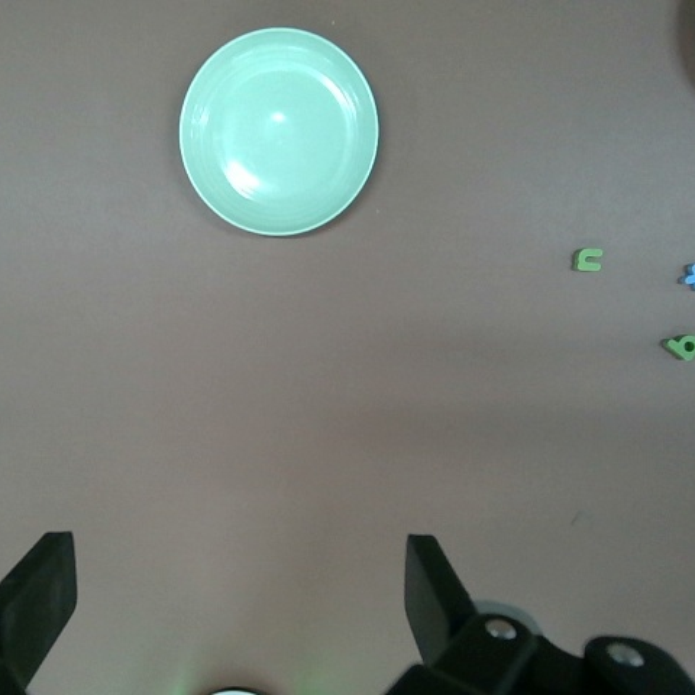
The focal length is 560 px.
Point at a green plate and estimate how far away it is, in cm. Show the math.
Location: (278, 115)
Edges: (180, 131), (377, 131)
Size in pixels = 377 - 180 = 197 px
True size ≈ 19.8 cm
Distance from the camera = focal length * true size / size in pixels = 560 * 19.8 / 197 = 56.3 cm
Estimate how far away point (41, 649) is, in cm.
13.0
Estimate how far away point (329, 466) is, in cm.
64.0
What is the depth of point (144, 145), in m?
0.592
